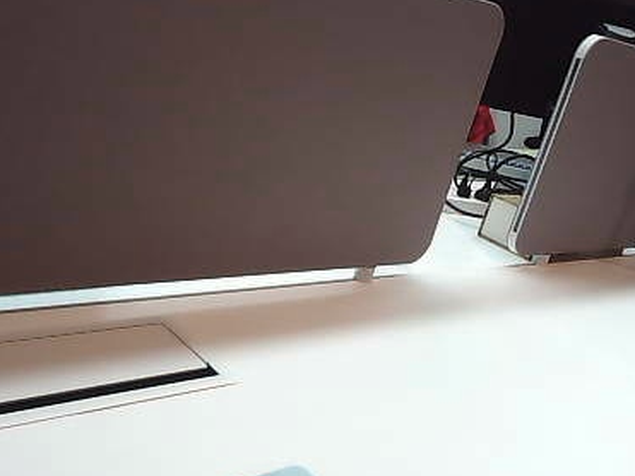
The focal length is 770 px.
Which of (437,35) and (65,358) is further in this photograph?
(437,35)

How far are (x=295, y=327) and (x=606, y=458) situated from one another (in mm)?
301

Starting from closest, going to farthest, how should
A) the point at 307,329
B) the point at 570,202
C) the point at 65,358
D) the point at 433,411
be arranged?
the point at 65,358 → the point at 433,411 → the point at 307,329 → the point at 570,202

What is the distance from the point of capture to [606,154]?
1.218 meters

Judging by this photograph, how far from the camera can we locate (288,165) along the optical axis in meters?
0.765

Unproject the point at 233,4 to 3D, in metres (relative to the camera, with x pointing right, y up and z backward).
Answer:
(-0.069, 0.193, -0.641)

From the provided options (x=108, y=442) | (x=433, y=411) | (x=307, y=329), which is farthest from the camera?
(x=307, y=329)

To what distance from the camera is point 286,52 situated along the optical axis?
698mm

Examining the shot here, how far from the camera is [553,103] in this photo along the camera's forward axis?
1507mm

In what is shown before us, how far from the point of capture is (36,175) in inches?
23.55

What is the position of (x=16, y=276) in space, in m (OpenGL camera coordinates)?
(-0.248, -0.032, -0.631)

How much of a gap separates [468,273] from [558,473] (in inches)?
18.73

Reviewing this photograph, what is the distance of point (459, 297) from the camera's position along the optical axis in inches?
38.56

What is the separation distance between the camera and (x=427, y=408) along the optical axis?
67.7cm

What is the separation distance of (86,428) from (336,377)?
0.241 metres

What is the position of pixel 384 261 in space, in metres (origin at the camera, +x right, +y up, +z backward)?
(0.081, -0.028, -0.946)

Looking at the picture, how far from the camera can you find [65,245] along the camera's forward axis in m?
0.646

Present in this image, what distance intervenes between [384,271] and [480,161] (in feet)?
2.812

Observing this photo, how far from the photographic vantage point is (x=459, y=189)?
1.529 meters

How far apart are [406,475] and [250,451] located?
11.6 centimetres

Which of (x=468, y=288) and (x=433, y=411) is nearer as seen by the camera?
(x=433, y=411)

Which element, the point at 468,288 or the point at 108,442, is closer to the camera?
the point at 108,442

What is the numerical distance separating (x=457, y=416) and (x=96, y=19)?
43.8 cm
